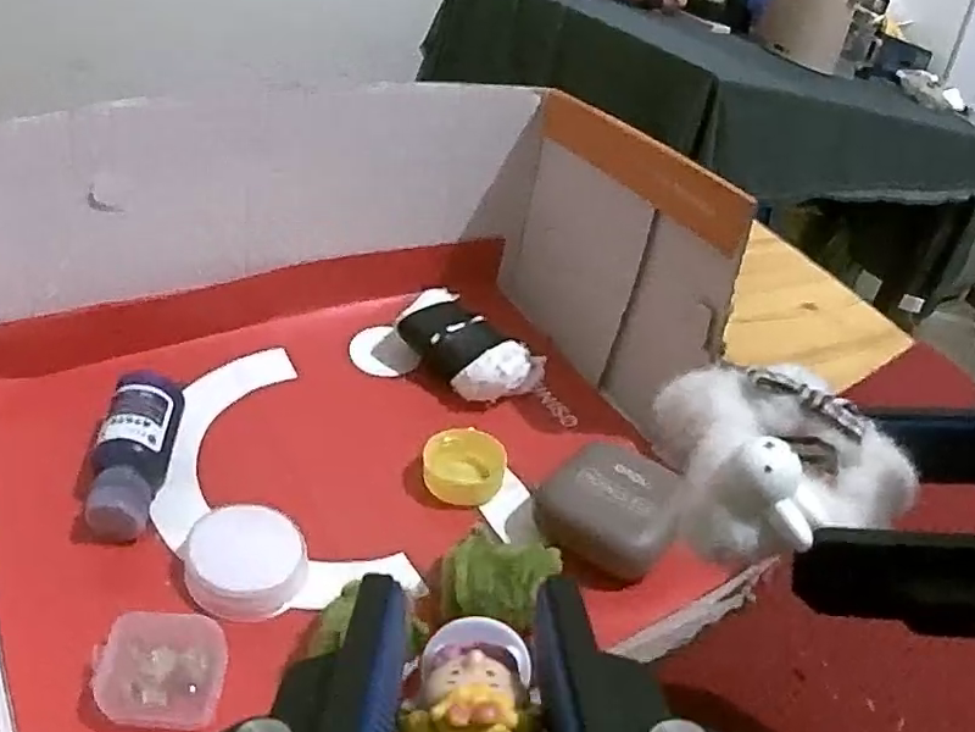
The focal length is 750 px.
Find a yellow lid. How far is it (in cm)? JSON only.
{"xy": [463, 462], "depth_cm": 27.9}
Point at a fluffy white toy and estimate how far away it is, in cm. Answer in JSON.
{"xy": [774, 456], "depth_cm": 12.1}
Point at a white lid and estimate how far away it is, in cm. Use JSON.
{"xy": [246, 561], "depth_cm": 22.5}
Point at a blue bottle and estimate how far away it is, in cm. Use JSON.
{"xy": [145, 412], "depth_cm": 24.8}
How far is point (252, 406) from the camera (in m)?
0.300
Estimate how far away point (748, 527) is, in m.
0.122
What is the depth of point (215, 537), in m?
0.230
